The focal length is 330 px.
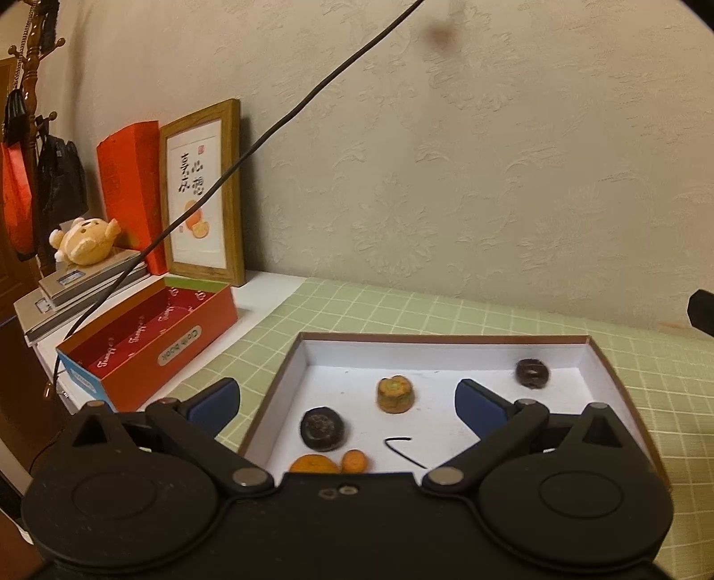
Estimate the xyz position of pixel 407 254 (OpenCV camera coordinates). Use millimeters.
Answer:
(89, -77, 519)

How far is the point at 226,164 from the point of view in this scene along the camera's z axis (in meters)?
0.519

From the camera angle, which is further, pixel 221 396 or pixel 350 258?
pixel 350 258

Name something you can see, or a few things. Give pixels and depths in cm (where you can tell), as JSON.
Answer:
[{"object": "dark round fruit", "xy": [322, 428], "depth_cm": 26.2}, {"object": "orange-brown ridged fruit", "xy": [394, 394], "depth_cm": 29.2}, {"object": "red open box", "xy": [147, 339]}, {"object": "plush toy", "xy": [83, 241], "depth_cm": 57.8}, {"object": "brown-rimmed white tray", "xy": [308, 362], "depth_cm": 36.9}]

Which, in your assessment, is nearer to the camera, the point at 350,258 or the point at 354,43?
the point at 354,43

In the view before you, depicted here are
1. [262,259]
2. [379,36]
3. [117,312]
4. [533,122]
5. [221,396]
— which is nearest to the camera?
[221,396]

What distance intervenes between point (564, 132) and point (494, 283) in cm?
25.3

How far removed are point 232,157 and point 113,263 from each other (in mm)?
394

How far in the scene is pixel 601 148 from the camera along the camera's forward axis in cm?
31.4

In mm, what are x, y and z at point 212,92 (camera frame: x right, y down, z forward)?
(-279, -423, 529)

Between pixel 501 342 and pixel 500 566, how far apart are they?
12.41 inches

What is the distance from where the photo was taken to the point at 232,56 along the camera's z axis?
47.5 cm

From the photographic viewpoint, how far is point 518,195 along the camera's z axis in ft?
1.322

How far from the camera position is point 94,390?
0.967 feet

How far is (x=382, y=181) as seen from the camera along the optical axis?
0.483m

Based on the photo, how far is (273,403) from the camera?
28.0cm

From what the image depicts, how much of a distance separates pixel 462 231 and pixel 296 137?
313mm

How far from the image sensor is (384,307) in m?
0.473
